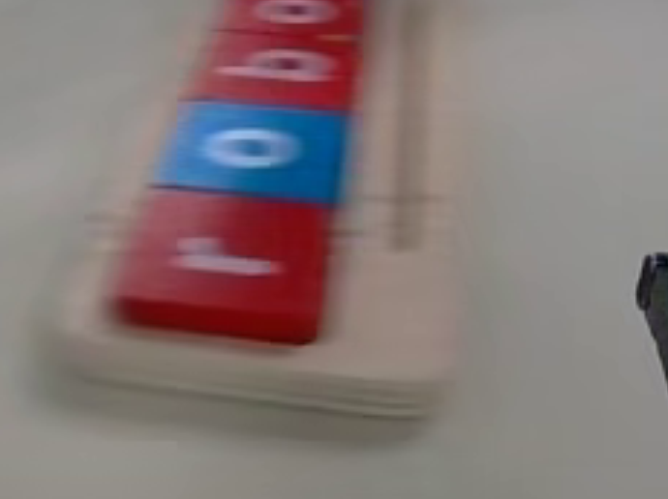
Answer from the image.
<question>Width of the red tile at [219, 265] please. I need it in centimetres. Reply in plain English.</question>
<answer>The red tile at [219, 265] has a width of 3.2 centimetres.</answer>
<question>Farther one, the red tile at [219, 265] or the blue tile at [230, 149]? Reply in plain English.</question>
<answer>Of the pair the red tile at [219, 265] and the blue tile at [230, 149], the one farther out is the blue tile.</answer>
